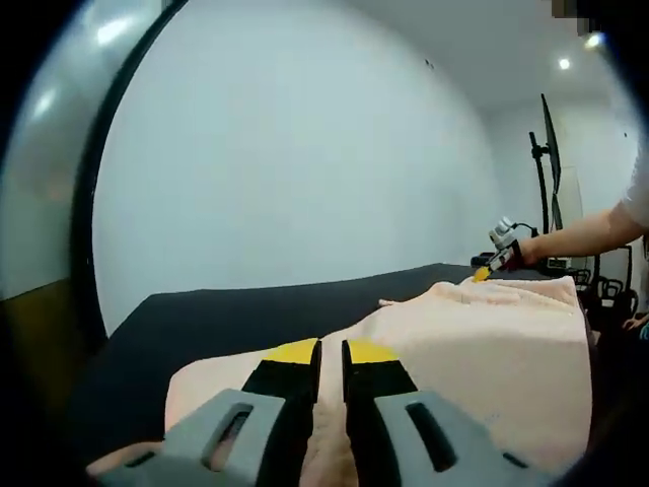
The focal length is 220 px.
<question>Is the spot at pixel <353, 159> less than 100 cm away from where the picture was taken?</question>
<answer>yes</answer>
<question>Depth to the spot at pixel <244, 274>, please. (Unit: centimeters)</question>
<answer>~53.6 cm</answer>
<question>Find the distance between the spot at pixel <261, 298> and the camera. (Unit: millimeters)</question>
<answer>~438 mm</answer>
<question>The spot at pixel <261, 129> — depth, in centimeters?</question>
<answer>~54.6 cm</answer>
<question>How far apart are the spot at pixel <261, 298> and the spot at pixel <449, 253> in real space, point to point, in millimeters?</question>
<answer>~1058 mm</answer>
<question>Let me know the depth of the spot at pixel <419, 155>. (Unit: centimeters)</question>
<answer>~94.2 cm</answer>
